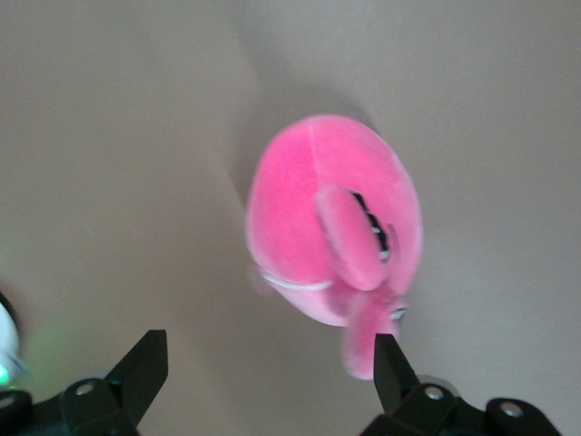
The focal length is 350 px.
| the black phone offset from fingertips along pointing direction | no black phone visible |
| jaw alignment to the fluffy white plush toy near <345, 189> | not in the image |
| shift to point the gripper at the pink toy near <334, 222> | 1 in right / 2 in up |
